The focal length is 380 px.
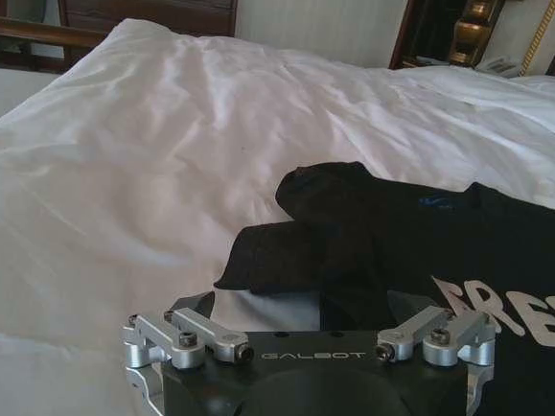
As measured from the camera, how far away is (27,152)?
325 mm

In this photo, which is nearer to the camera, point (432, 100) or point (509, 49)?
point (432, 100)

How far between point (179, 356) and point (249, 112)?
1.670 ft

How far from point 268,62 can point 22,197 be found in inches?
35.64

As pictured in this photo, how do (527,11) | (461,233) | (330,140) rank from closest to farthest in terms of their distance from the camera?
(461,233)
(330,140)
(527,11)

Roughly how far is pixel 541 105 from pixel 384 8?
2785 millimetres

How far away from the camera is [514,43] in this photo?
222.4 centimetres

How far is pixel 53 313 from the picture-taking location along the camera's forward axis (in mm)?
201

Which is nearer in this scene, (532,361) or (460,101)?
(532,361)

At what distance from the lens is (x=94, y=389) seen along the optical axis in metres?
0.180

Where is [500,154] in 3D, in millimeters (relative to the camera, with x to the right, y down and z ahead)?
(403, -96, 675)

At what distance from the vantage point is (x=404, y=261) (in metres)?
0.309

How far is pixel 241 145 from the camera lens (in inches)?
19.34

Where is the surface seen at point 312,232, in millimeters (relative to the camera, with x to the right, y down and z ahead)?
(28, 20, 306)

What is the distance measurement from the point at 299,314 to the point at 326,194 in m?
0.124

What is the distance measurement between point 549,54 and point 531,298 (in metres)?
2.284

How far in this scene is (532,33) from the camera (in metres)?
2.113

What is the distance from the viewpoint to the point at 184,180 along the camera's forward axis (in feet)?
1.250

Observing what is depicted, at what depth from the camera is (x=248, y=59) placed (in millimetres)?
1050

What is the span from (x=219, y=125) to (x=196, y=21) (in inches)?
96.18

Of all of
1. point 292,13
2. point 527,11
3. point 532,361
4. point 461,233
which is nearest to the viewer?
point 532,361

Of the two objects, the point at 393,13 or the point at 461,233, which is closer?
the point at 461,233

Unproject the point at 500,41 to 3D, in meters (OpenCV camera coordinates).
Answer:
(1.388, -1.034, 2.326)
